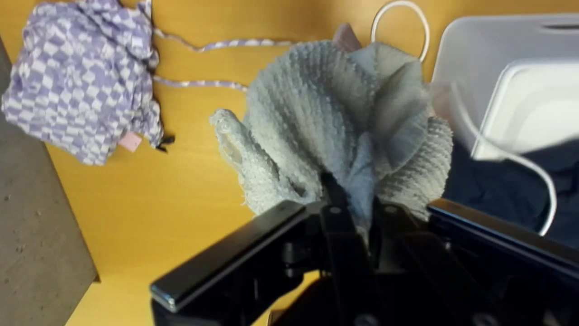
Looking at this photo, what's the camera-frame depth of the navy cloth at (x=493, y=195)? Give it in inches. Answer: about 16.0 in
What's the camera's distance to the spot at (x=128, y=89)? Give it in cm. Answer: about 52.0 cm
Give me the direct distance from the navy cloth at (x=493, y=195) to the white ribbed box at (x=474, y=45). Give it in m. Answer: about 0.185 m
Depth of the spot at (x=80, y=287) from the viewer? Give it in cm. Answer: about 77.1 cm
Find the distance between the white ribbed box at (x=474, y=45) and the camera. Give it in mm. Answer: about 406 mm
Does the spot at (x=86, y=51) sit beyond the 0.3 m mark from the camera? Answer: yes
